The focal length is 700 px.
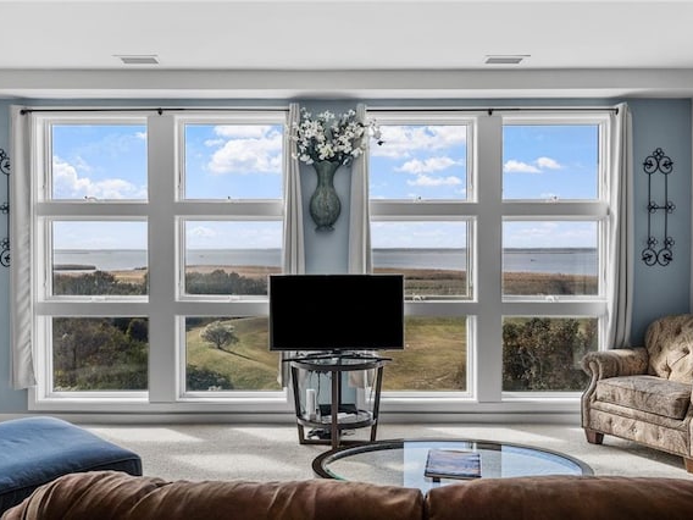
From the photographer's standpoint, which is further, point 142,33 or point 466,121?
point 466,121

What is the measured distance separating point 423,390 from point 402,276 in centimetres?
111

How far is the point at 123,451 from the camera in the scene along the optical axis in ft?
10.1

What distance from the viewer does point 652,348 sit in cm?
508

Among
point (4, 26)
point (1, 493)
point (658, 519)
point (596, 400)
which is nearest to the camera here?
point (658, 519)

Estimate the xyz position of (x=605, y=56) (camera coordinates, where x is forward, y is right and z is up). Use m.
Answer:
(4.72, 1.75, 1.37)

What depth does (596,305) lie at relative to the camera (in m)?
5.41

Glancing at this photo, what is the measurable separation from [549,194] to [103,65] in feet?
11.4

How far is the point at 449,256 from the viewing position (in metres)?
5.49

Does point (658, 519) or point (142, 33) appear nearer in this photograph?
point (658, 519)

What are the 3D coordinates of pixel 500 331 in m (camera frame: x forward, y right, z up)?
(5.39, 1.19, -0.55)

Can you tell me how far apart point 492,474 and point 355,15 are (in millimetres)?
2470

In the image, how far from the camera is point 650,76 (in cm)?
507

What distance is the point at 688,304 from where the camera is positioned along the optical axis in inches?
213

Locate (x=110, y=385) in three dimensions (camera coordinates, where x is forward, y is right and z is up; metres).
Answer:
(5.46, -1.86, -0.99)

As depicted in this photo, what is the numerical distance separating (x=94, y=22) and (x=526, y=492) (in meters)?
3.60

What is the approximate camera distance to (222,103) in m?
5.35

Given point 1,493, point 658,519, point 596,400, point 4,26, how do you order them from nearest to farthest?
1. point 658,519
2. point 1,493
3. point 4,26
4. point 596,400

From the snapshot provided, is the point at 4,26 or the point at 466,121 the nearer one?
the point at 4,26

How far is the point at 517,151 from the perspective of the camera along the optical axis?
5.52 metres

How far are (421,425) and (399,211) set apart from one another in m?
1.64

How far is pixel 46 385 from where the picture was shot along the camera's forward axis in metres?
5.45

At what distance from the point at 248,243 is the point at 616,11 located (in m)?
3.04
